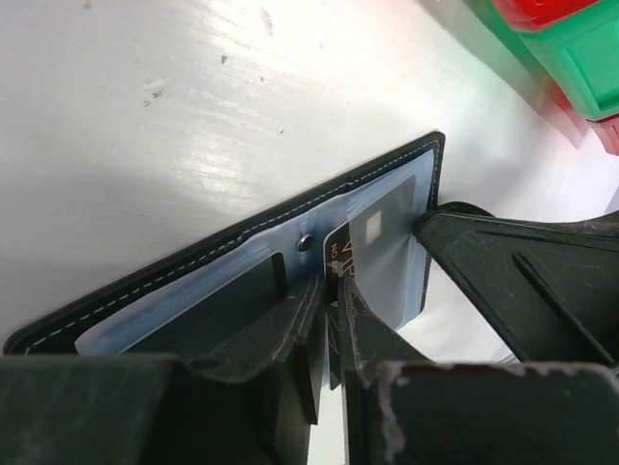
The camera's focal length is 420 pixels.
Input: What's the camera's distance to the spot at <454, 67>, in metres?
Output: Maybe 0.159 m.
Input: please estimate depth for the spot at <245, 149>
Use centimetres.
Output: About 11.1 cm.
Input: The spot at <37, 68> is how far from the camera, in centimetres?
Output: 7.5 cm, roughly.
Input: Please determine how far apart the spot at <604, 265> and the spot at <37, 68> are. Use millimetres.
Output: 172 mm
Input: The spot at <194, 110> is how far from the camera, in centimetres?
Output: The spot at <194, 110> sits about 9.7 cm away.
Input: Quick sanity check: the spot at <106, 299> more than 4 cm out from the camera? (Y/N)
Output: Y
